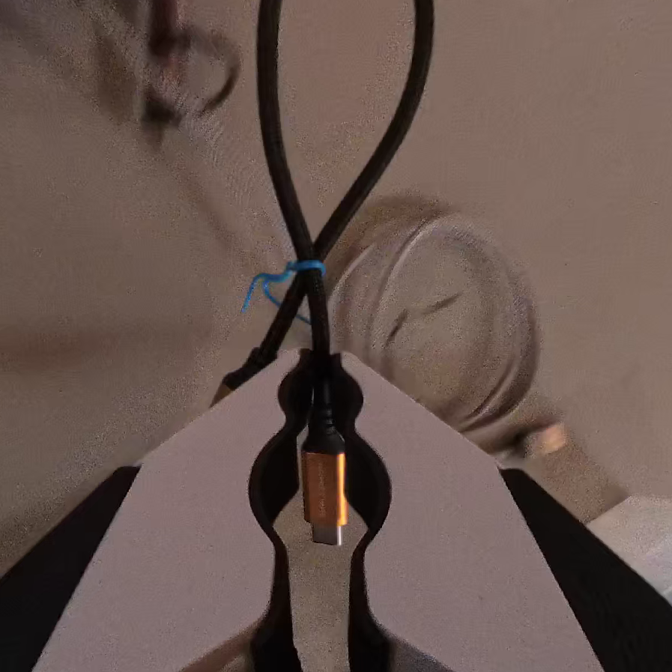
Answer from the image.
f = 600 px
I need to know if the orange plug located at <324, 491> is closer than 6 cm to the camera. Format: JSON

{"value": false}

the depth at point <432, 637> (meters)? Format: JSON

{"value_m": 0.066}

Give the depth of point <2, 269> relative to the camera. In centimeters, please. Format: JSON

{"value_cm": 21.9}

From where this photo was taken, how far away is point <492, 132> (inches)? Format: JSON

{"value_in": 12.3}

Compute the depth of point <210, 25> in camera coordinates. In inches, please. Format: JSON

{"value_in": 10.2}

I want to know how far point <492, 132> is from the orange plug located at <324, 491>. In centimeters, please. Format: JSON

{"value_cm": 23.7}

